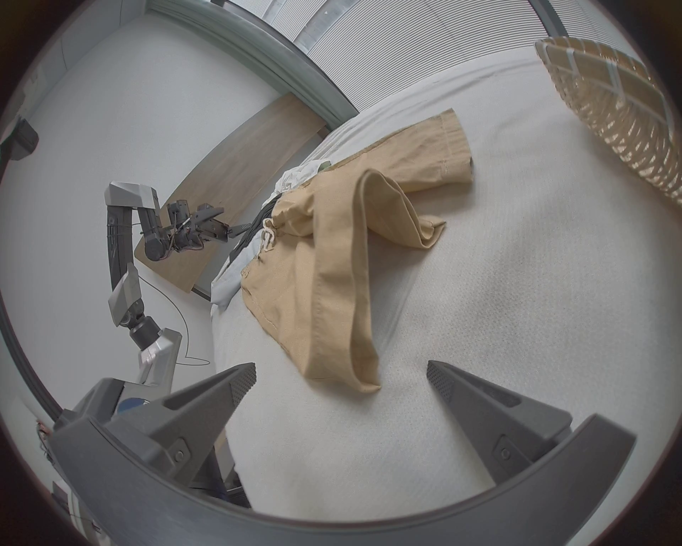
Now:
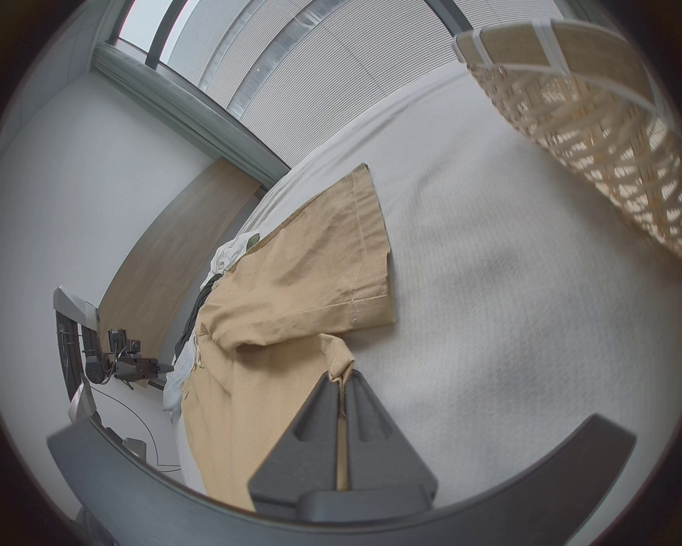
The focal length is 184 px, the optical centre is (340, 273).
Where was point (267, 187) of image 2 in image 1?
[332, 127]
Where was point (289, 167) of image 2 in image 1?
[358, 110]
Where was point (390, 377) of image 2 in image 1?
[473, 220]
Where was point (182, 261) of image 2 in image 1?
[242, 184]
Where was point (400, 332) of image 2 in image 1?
[480, 198]
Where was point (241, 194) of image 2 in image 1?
[305, 130]
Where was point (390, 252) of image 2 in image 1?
[472, 161]
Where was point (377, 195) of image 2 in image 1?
[463, 130]
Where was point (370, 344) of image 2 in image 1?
[457, 206]
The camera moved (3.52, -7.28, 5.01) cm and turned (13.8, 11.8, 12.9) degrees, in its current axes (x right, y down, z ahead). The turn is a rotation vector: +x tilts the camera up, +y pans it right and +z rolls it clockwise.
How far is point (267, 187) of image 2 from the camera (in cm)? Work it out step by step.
Same point in image 1: (332, 127)
Lens distortion: too large to triangulate
Depth by eye: about 131.2 cm
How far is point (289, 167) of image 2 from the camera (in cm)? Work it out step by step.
Same point in image 1: (358, 110)
Lens distortion: too large to triangulate
Depth by eye: about 122.5 cm
